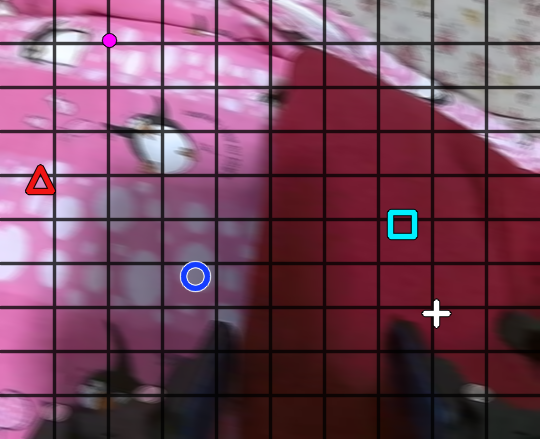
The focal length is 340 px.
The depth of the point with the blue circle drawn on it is 0.14 metres.
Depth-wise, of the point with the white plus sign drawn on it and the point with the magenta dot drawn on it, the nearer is the point with the white plus sign drawn on it.
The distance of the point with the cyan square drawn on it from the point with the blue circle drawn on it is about 0.09 metres.
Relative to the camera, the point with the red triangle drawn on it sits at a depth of 0.13 metres.
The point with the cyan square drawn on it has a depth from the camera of 0.13 metres.
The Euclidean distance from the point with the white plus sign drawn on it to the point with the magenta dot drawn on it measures 0.27 metres.
